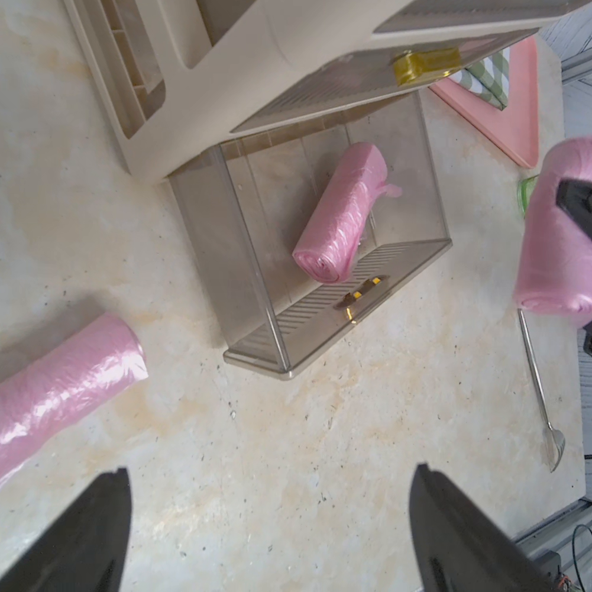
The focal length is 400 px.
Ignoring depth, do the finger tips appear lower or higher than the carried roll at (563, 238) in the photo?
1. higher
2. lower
2. lower
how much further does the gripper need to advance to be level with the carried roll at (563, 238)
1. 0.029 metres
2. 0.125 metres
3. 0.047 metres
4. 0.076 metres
2. 0.125 metres
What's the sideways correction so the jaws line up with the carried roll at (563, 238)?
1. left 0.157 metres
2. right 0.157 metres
2. right 0.157 metres
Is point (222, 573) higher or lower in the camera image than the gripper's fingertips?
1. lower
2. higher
1. lower
